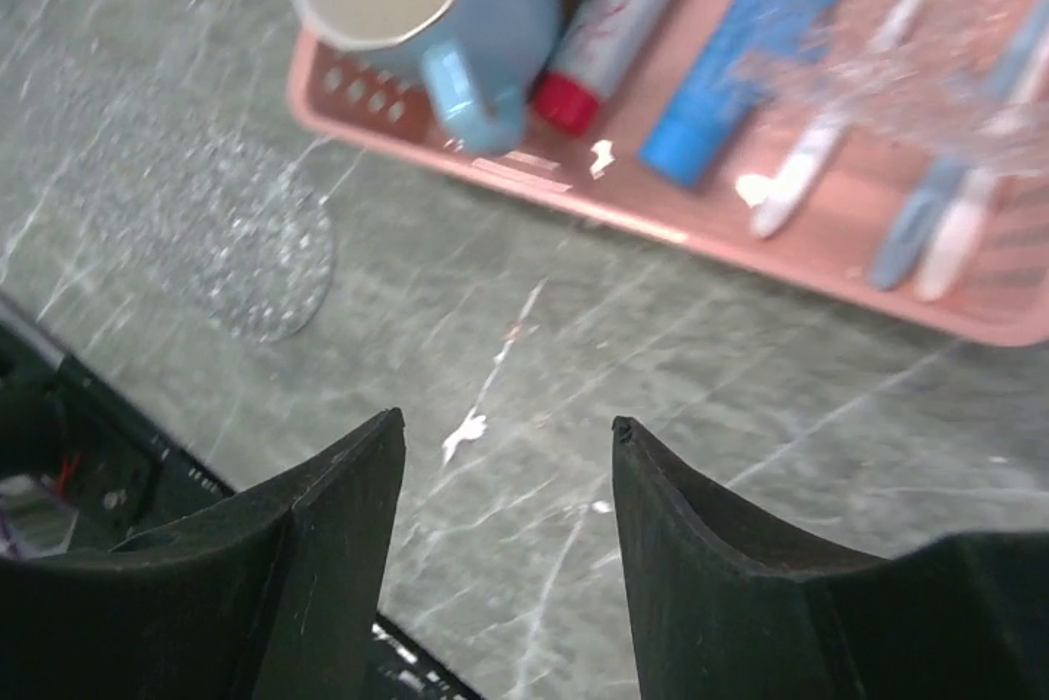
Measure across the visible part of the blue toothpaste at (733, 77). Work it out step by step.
True size ≈ 3.1 cm
Edge pixels: (700, 56), (763, 96)
Size in the image = √((763 - 700)² + (96 - 56)²) = 75 px
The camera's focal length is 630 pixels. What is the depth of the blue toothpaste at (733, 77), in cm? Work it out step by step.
Distance from the camera = focal length · true size / size in the image = 630 · 3.1 / 75 = 26.0 cm
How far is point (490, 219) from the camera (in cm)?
33.1
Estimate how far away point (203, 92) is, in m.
0.393
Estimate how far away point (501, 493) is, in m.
0.338
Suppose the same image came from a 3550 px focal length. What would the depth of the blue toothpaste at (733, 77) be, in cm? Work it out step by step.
Distance from the camera = focal length · true size / size in the image = 3550 · 3.1 / 75 = 146.7 cm
